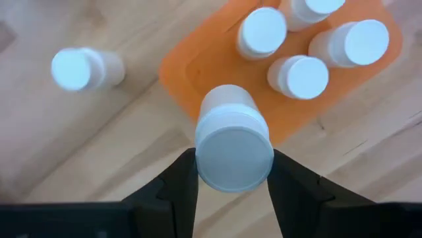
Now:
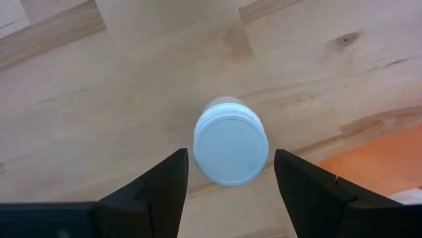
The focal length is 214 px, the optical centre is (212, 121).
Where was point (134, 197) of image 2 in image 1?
on the gripper
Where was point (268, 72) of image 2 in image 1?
[121, 27]
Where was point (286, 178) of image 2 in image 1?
on the gripper
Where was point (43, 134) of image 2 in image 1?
[10, 116]
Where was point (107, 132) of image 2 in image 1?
[46, 101]
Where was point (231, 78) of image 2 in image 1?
[101, 40]
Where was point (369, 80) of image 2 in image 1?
[184, 9]
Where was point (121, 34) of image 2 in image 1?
[27, 36]
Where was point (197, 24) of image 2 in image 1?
[67, 13]
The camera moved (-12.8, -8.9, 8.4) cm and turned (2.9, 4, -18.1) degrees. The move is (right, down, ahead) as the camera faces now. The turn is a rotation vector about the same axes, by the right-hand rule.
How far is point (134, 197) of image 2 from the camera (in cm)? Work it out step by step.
In image 1: it moves with the camera, so can't triangulate
Estimated depth ≈ 6.0 cm
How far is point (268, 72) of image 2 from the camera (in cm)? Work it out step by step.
In image 1: (121, 27)
Lens distortion: small
With the camera's turn undone = (121, 27) rotated by (-2.9, -4, 18.1) degrees = (138, 11)
Parallax in x = 138 - 268 = -130 px
Pixels from centre = 138 - 212 = -74 px
Depth = (focal length * move right - pixels from centre * move ahead) / parallax = (214 * (-12.8) - (-74) * 8.4) / (-130) = (-2739.2 - (-621.6)) / (-130) = -2117.6 / (-130) = 16.3 cm
